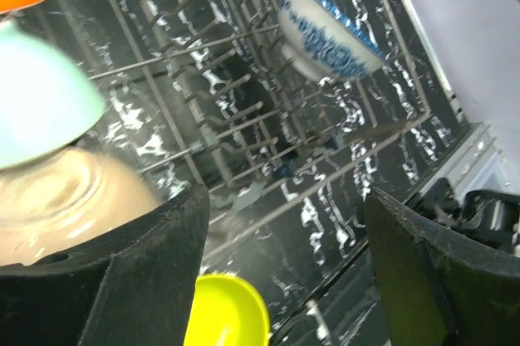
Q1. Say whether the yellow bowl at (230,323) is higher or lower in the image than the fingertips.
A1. lower

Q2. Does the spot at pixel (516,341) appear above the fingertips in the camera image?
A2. no

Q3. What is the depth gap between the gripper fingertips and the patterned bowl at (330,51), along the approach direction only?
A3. 6.3 inches

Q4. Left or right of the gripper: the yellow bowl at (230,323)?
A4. left

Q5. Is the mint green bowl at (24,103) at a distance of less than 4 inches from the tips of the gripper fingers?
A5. no

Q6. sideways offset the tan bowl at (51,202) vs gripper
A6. 4.9 inches to the left

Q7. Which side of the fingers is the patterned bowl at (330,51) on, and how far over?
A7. 1.3 inches to the right

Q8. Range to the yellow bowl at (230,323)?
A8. 14.0 inches

